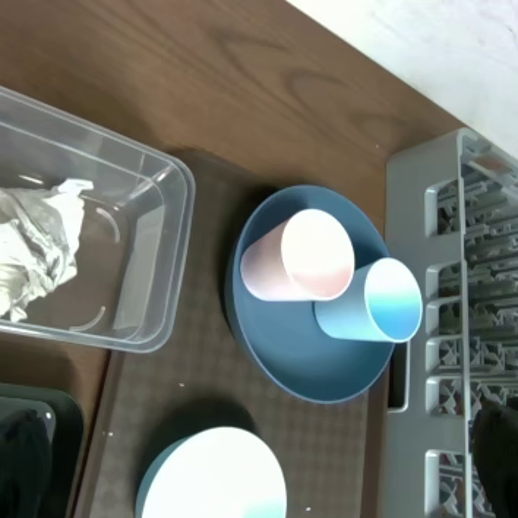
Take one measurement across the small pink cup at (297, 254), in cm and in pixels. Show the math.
Real size ≈ 7.0 cm
Endpoints: (297, 214), (297, 300)
Size in the image = 300 - 214 = 86 px
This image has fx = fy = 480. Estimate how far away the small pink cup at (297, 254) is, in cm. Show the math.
Depth = focal length · real size / size in the image = 480 · 7.0 / 86 = 39.1 cm
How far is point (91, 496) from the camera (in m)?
0.341
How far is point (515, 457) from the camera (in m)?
0.076
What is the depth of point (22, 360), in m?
0.335
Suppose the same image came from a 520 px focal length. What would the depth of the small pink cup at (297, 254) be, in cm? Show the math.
Depth = focal length · real size / size in the image = 520 · 7.0 / 86 = 42.3 cm
